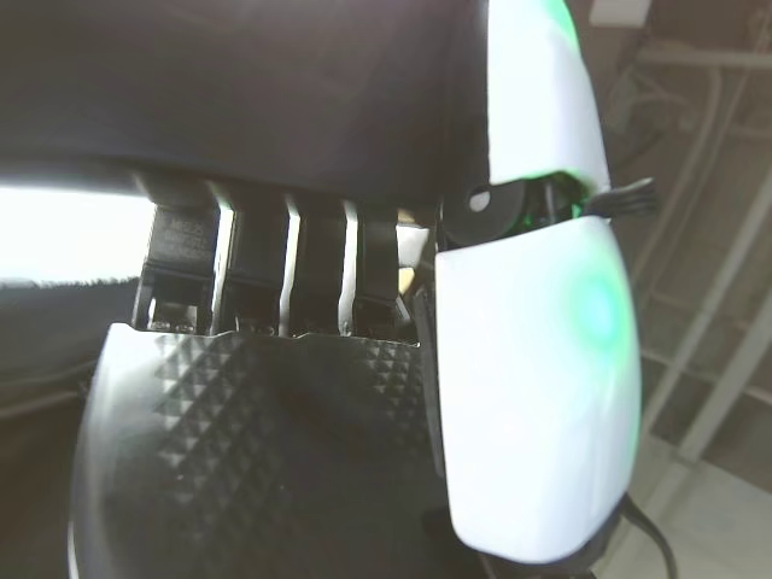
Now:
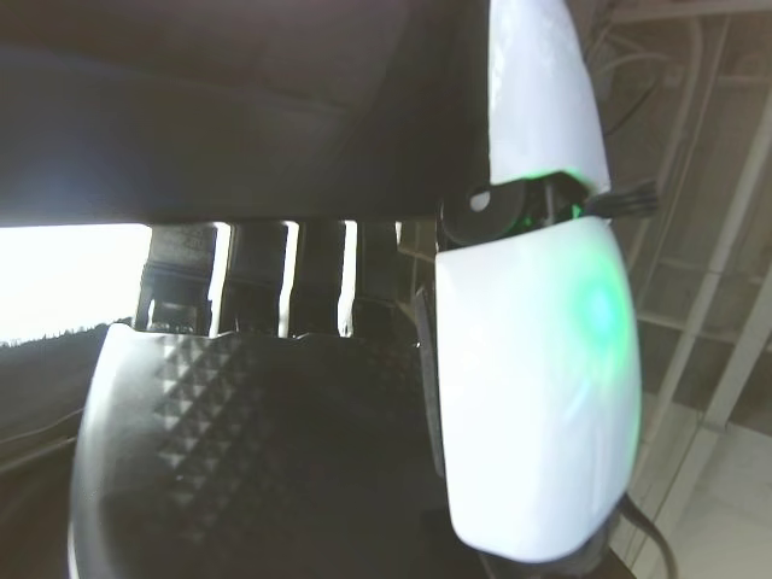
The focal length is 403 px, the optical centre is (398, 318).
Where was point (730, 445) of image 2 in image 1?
[698, 482]
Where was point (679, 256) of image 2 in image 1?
[672, 293]
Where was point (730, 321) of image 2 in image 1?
[713, 362]
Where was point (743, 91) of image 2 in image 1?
[752, 143]
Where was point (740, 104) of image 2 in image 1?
[747, 155]
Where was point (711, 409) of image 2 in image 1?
[684, 444]
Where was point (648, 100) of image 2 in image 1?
[661, 139]
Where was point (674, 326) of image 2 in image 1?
[660, 359]
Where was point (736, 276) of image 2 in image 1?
[724, 319]
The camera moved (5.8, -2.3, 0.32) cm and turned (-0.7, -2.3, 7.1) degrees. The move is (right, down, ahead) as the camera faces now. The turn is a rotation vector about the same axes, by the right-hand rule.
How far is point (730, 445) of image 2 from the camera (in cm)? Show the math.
Match in image 1: (698, 482)
Lens distortion: too large to triangulate
Depth by eye ~ 225.0 cm
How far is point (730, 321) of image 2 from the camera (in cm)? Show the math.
Match in image 1: (713, 362)
Lens distortion: too large to triangulate
Depth by eye ~ 196.1 cm
